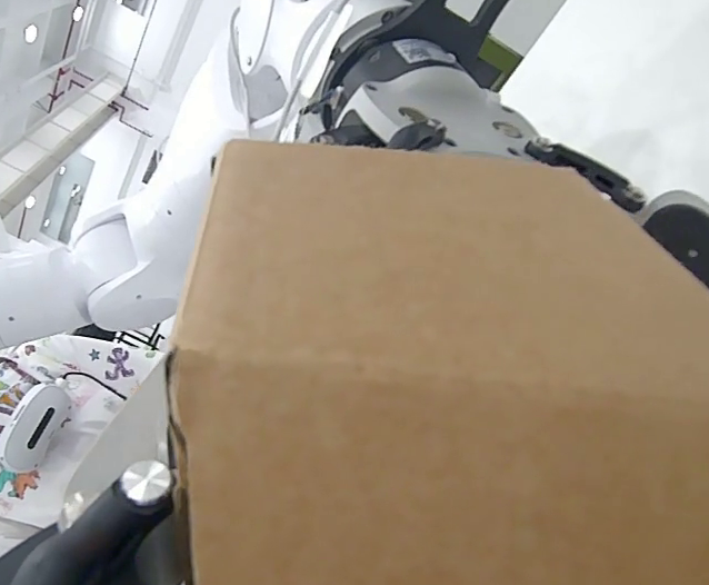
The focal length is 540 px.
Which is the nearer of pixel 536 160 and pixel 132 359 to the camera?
pixel 536 160

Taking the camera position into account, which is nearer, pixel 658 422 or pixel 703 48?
pixel 658 422

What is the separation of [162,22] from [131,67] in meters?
0.621

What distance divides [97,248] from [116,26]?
6700mm

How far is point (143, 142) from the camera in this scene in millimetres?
5890

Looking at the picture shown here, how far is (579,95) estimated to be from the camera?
1.430 feet

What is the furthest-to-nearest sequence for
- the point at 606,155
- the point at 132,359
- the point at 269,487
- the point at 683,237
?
the point at 132,359, the point at 606,155, the point at 683,237, the point at 269,487

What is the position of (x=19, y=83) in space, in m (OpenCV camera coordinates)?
(-3.805, -2.455, 5.502)

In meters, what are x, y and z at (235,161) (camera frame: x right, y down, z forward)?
(-0.025, -0.028, 0.109)

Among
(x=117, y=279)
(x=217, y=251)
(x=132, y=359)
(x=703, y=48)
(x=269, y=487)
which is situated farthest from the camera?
(x=132, y=359)

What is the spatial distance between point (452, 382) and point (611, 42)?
1.467ft

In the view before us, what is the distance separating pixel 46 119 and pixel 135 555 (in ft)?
23.096

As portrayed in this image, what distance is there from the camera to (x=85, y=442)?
800 mm

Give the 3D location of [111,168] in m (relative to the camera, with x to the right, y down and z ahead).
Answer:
(-2.781, -1.475, 5.760)

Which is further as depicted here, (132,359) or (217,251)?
(132,359)

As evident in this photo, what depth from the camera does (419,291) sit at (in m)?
0.075

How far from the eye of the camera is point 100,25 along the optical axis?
19.295 feet

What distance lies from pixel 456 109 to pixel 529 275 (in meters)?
0.145

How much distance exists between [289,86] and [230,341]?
0.793 ft

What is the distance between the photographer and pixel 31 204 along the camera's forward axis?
17.919ft

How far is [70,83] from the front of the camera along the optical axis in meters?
6.002

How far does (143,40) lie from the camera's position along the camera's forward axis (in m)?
5.870

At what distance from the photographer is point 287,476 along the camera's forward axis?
55mm
